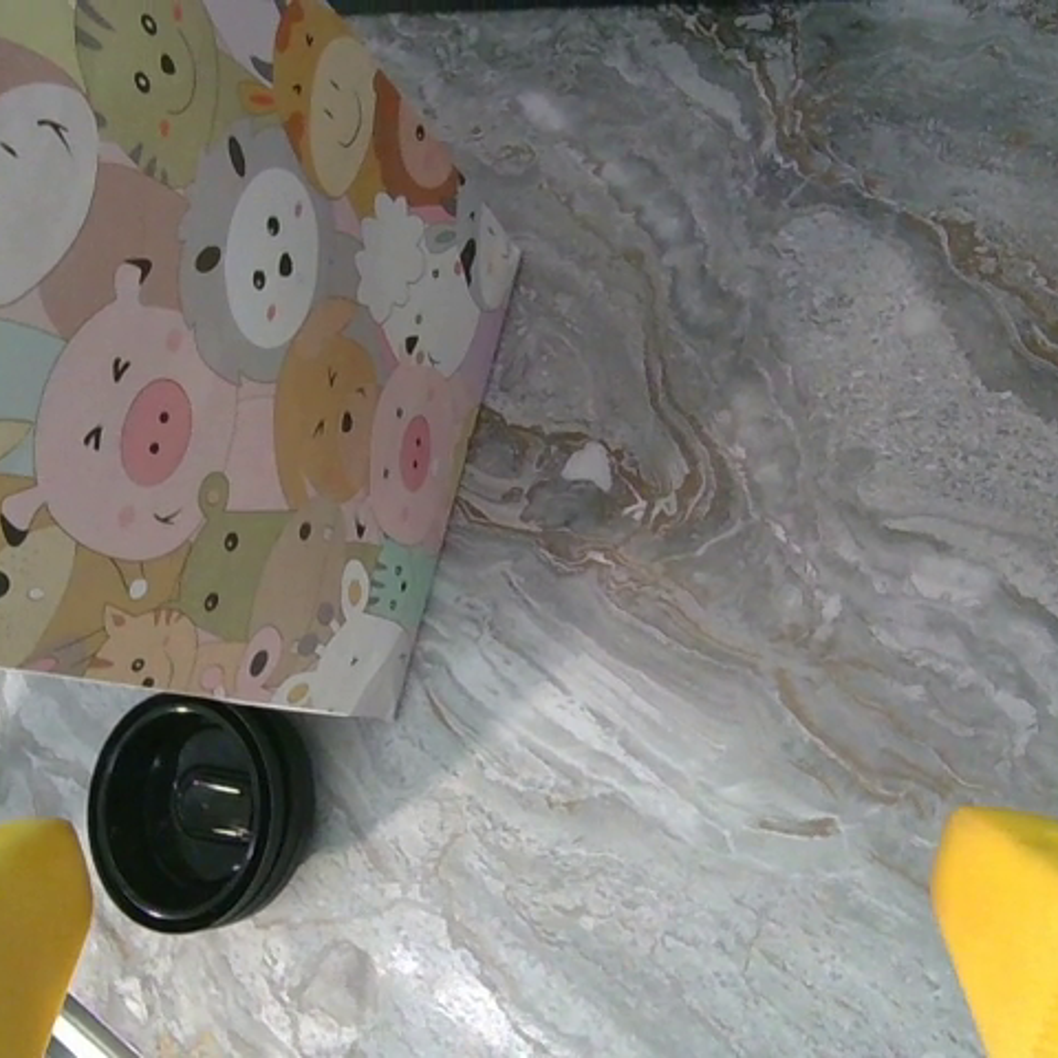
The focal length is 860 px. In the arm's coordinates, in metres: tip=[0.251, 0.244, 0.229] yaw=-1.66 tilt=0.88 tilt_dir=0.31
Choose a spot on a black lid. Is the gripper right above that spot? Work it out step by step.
Black lid: at (203, 783)
Where the gripper would land: (795, 841)
Offset right in the image ≈ -0.220 m
Offset up in the image ≈ 0.025 m
Image right, in the arm's axes = (cos(yaw), sin(yaw)) = (cos(-1.66), sin(-1.66)) = (-0.089, -0.996)
Image up, in the arm's axes = (-sin(yaw), cos(yaw)) = (0.996, -0.089)
Move = offset right × image right + offset up × image up = -0.220 × (-0.089, -0.996) + 0.025 × (0.996, -0.089) = (0.044, 0.217) m
Target = tip + move = (0.251, 0.244) + (0.044, 0.217) = (0.295, 0.461) m
Length of the move = √(0.044² + 0.217²) = 0.221 m
Lined up (within 0.02 m)? 0.221 ≥ 0.02, so no
